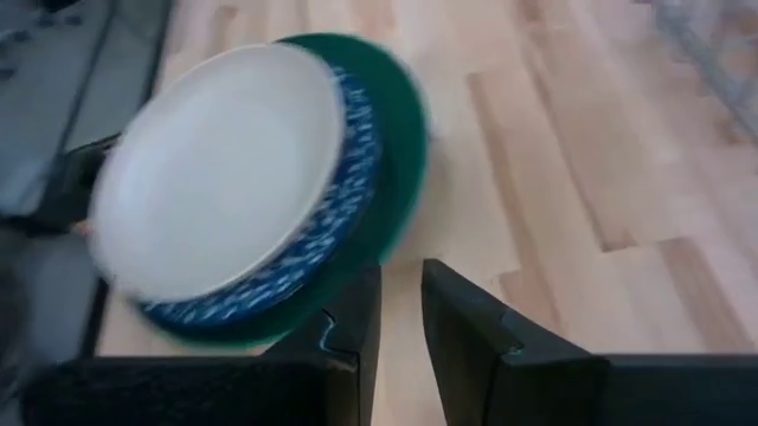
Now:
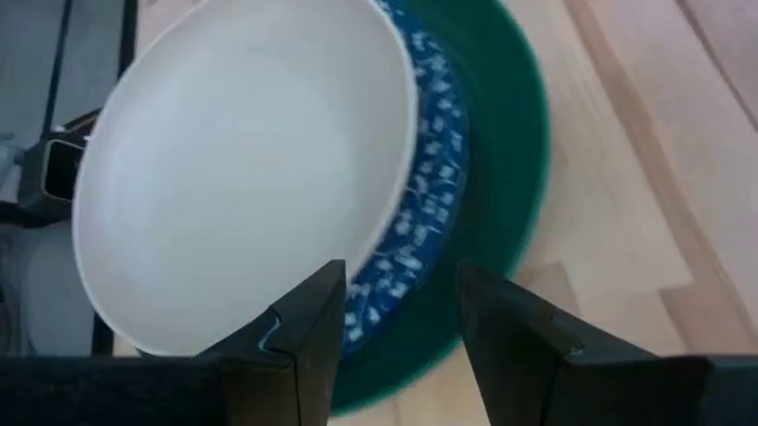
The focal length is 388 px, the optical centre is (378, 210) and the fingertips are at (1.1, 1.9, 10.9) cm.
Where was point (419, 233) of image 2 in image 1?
[337, 223]
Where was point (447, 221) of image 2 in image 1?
[355, 213]
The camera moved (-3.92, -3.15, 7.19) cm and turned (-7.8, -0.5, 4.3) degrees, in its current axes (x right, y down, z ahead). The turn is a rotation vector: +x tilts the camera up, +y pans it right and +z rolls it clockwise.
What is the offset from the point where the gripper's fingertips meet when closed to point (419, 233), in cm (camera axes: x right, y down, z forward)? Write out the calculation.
Same point in image 1: (337, 223)
Lens distortion: small
Without the rotation = (337, 223) rotated by (7.8, 0.5, -4.3) degrees = (339, 173)
Disparity in x = 339 - 419 = -80 px
Pixels from centre = 339 - 378 = -39 px
Depth = (focal length · move right - pixels from centre · move ahead) / disparity = (388 · (-3.92) - (-39) · 7.19) / (-80) = (-1520.96 - (-280.41)) / (-80) = -1240.55 / (-80) = 15.5 cm
Right of the camera = (x - centre x) · depth / focal length = (419 - 378) · 15.5 / 388 = 1.6 cm
Down from the camera = (y - centre y) · depth / focal length = (233 - 210) · 15.5 / 388 = 0.9 cm
From the fingertips = (right, down, depth) - fingertips = (1.6, 0.9, 15.5) - (1.1, 1.9, 10.9) = (0.5, -1.0, 4.6) cm
Would the fingertips close on that exact spot? no
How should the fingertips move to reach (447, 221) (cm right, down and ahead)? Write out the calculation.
Same point in image 1: (355, 213)
Lens distortion: small
Without the rotation = (355, 213) rotated by (7.8, 0.5, -4.3) degrees = (357, 162)
Disparity in x = 357 - 447 = -90 px
Pixels from centre = 357 - 378 = -21 px
Depth = (focal length · move right - pixels from centre · move ahead) / disparity = (388 · (-3.92) - (-21) · 7.19) / (-90) = (-1520.96 - (-150.99)) / (-90) = -1369.97 / (-90) = 15.2 cm
Right of the camera = (x - centre x) · depth / focal length = (447 - 378) · 15.2 / 388 = 2.7 cm
Down from the camera = (y - centre y) · depth / focal length = (221 - 210) · 15.2 / 388 = 0.4 cm
From the fingertips = (right, down, depth) - fingertips = (2.7, 0.4, 15.2) - (1.1, 1.9, 10.9) = (1.6, -1.5, 4.3) cm
Would the fingertips close on that exact spot? no
